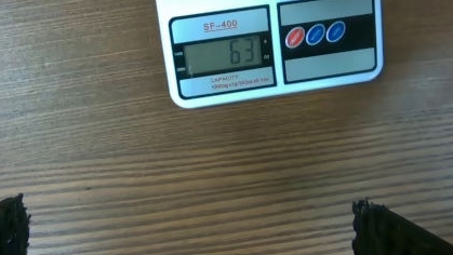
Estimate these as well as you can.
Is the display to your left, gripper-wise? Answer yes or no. No
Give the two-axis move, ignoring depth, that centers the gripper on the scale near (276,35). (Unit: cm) Right: 5.3 cm, up: 0.4 cm
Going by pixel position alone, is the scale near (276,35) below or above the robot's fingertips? Above
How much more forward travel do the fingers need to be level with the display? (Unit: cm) About 15.6 cm
